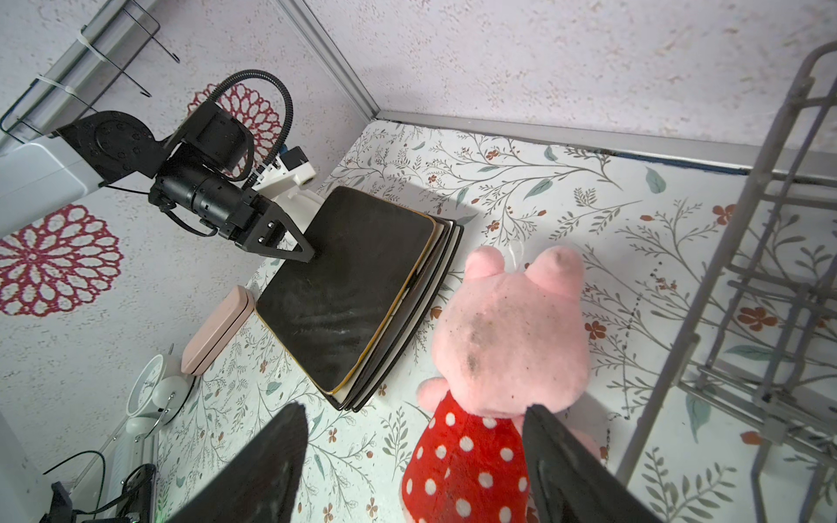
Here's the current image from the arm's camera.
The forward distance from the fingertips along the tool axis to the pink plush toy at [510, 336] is 8 centimeters.
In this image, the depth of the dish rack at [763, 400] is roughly 17 centimeters.
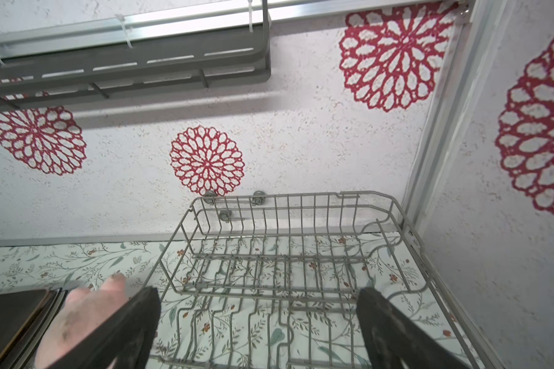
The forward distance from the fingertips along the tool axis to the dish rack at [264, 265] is 25 centimeters.
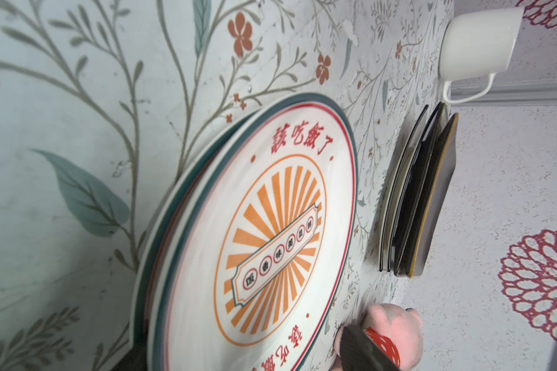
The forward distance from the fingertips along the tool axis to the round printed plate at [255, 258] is 4 centimeters.
